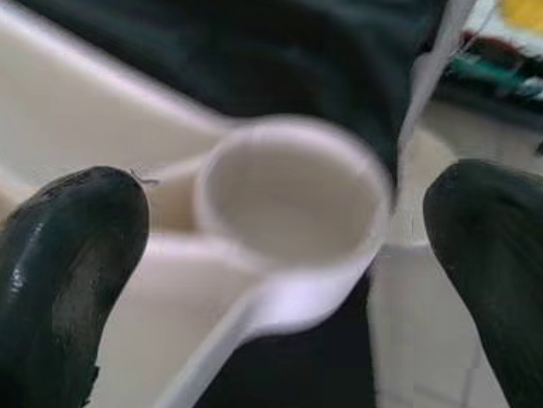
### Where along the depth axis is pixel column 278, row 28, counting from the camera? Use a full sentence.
Seen from the camera, pixel column 278, row 28 lies at a depth of 9.7 inches.

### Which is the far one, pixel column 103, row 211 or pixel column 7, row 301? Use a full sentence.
Between pixel column 7, row 301 and pixel column 103, row 211, the one that lies farther from the camera is pixel column 103, row 211.

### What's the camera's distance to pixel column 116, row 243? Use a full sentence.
Relative to the camera, pixel column 116, row 243 sits at a depth of 3.5 inches.

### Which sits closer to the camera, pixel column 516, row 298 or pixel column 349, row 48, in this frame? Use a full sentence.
Depth-wise, of pixel column 516, row 298 and pixel column 349, row 48, the nearer is pixel column 516, row 298.

